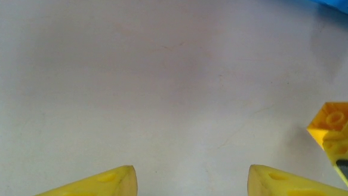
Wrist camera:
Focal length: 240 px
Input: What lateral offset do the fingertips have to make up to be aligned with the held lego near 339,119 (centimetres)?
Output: right: 11.7
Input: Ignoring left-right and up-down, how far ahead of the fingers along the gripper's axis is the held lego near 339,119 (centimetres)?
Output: 8.7
